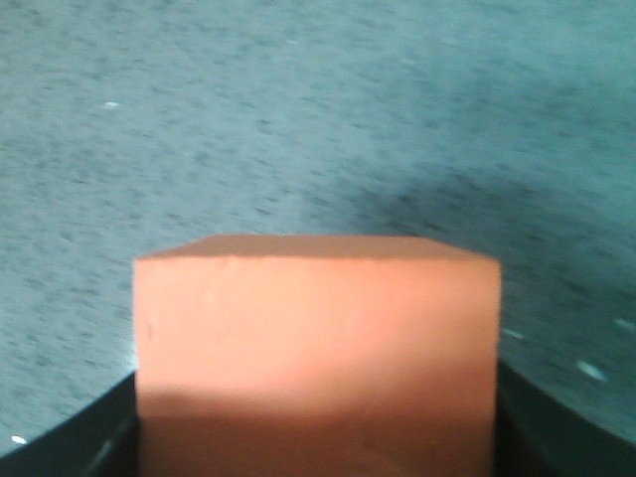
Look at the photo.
The surface at [632, 179] has a depth from the camera of 19.8 centimeters.
Comparing the surface at [194, 261] and the surface at [529, 33], the smaller distance from the camera belongs to the surface at [194, 261].
The surface at [122, 108] sits 23.8 centimeters from the camera.
The distance from the camera to the surface at [406, 204] is 21.1 centimeters.
Relative to the camera, the surface at [485, 59] sits at a depth of 21.2 centimeters.
The segment joining the surface at [485, 59] and the surface at [529, 33] has a length of 2.1 centimeters.
